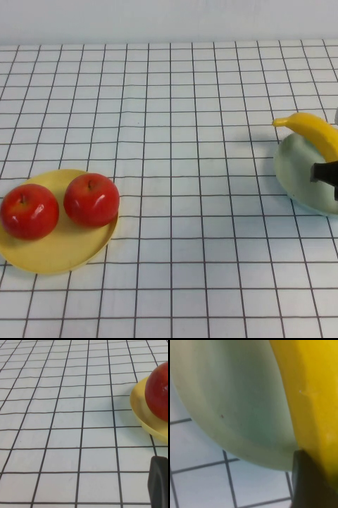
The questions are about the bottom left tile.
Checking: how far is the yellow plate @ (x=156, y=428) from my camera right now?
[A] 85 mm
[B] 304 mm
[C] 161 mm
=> [B] 304 mm
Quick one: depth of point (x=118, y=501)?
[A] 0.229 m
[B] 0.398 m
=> [A] 0.229 m
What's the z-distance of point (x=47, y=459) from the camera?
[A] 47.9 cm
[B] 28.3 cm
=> [B] 28.3 cm
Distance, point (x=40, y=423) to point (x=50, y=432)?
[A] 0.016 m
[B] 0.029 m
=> [B] 0.029 m
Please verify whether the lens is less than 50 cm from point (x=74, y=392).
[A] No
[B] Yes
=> [B] Yes
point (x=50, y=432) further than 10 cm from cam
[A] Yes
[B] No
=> [A] Yes
